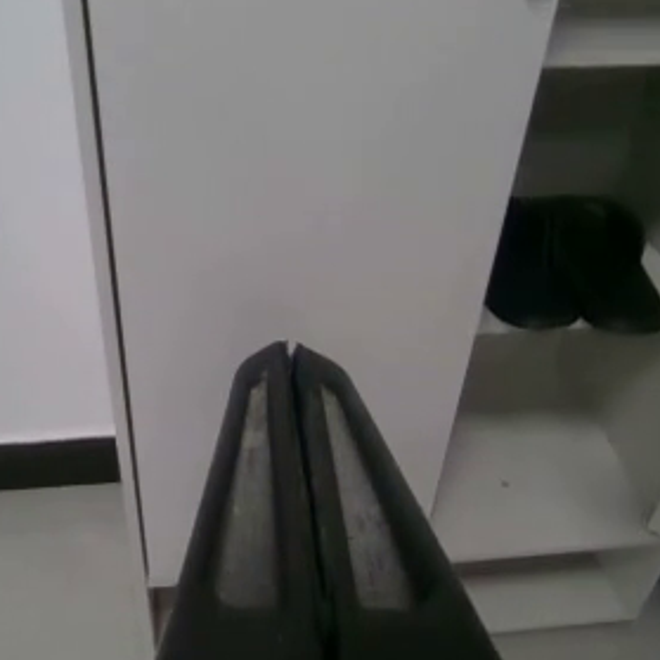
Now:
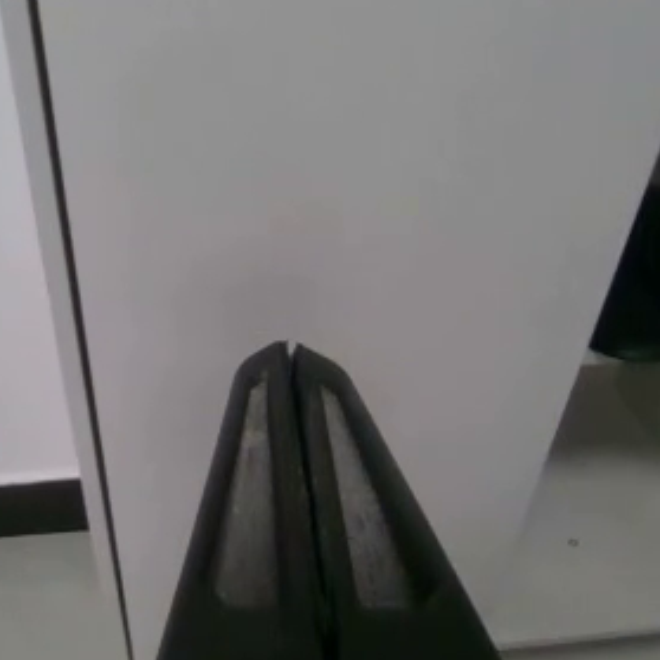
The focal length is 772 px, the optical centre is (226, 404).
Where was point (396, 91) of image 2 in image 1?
[335, 136]
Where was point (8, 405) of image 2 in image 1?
[43, 373]
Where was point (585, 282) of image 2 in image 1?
[476, 265]
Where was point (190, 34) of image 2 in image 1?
[201, 103]
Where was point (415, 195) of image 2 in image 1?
[351, 204]
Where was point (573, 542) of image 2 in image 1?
[504, 482]
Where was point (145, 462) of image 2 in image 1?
[165, 394]
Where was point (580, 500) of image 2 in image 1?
[512, 449]
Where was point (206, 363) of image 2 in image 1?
[210, 320]
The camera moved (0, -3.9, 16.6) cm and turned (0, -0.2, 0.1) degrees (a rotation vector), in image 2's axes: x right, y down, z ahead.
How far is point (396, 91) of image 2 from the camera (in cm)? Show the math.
In image 1: (335, 136)
Lens distortion: small
Without the rotation = (335, 136) rotated by (0, 0.2, -0.1) degrees = (337, 136)
Parallax in x = 337 - 396 = -59 px
Pixels from centre = 337 - 226 = 111 px
Depth = (focal length * move right - pixels from centre * move ahead) / parallax = (772 * 0 - 111 * 16.6) / (-59) = (0 - 1842.6) / (-59) = -1842.6 / (-59) = 31.2 cm
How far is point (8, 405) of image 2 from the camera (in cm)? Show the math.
In image 1: (43, 373)
Lens distortion: small
Without the rotation = (43, 373) rotated by (0, 0.2, -0.1) degrees = (46, 373)
Parallax in x = 46 - 8 = 38 px
Pixels from centre = 46 - 226 = -180 px
Depth = (focal length * move right - pixels from centre * move ahead) / parallax = (772 * 0 - (-180) * 16.6) / 38 = (0 - (-2988)) / 38 = 2988 / 38 = 78.6 cm
